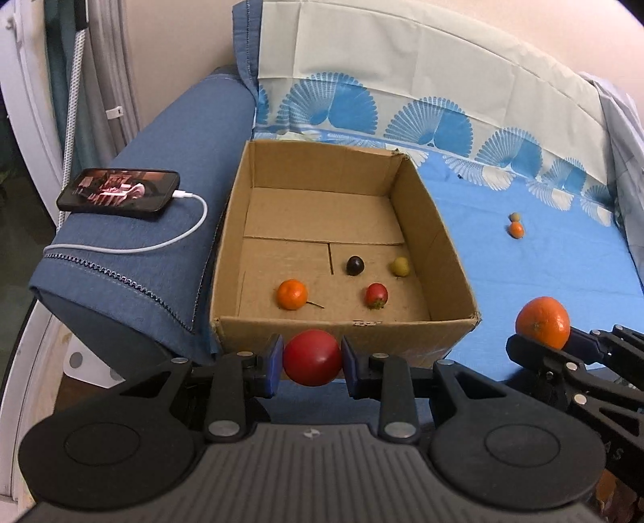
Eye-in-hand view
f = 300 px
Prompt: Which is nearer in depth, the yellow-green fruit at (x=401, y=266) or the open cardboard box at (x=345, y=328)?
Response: the open cardboard box

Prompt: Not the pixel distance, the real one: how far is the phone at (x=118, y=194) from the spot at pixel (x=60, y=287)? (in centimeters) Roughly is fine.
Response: ~13cm

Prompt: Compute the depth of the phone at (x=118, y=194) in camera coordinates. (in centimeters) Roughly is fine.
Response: ~28cm

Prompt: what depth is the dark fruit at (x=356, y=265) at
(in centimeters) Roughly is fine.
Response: ~43cm

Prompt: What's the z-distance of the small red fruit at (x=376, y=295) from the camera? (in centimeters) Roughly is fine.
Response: ~39cm

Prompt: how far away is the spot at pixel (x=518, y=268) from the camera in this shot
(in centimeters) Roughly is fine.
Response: ~52cm

